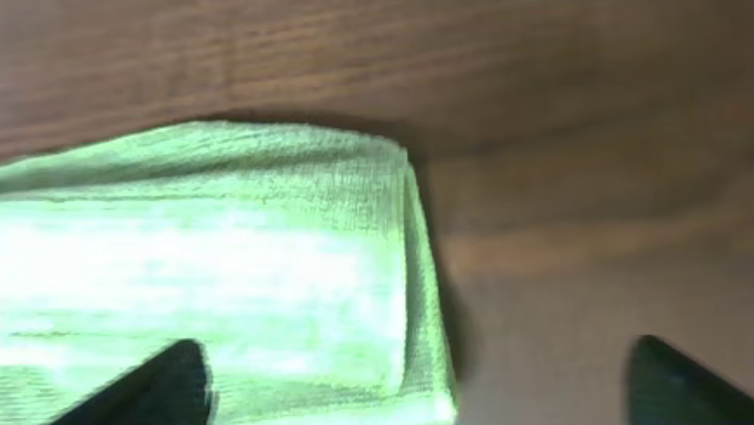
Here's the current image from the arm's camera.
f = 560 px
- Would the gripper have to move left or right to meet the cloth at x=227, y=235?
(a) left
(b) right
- (a)
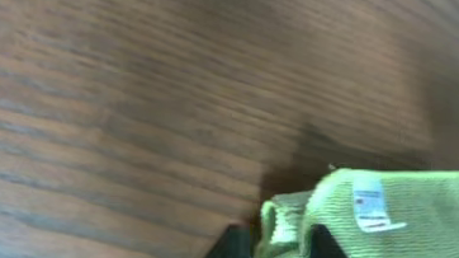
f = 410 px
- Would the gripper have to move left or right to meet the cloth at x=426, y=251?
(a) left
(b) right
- (b)
